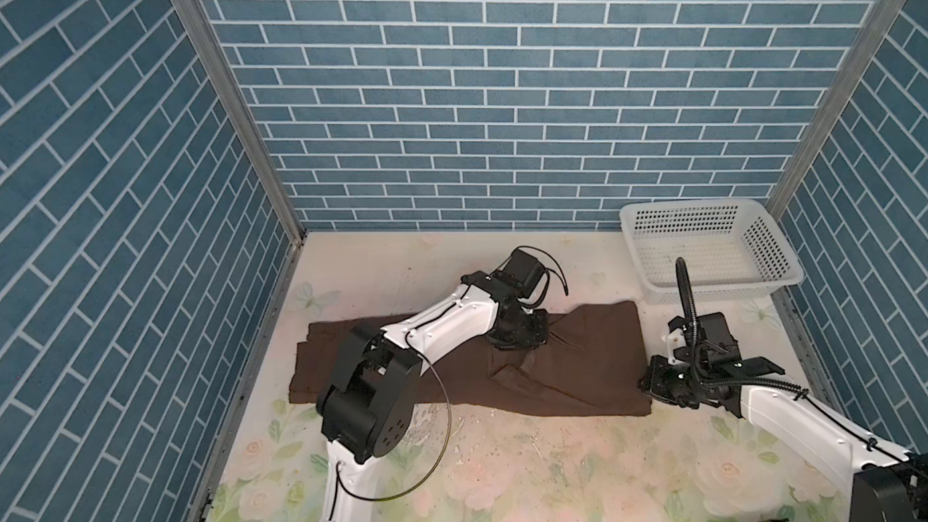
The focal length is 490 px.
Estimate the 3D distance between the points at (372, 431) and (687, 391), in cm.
47.9
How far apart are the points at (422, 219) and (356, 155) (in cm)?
23.0
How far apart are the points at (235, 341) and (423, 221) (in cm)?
50.4
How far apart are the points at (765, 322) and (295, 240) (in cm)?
115.0
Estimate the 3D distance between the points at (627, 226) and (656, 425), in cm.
44.4
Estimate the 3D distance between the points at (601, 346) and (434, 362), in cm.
48.1
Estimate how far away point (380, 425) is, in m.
0.519
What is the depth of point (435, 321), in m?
0.599
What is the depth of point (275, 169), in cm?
111.5
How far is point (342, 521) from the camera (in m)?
0.601
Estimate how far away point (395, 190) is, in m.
1.174
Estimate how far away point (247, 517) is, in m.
0.816
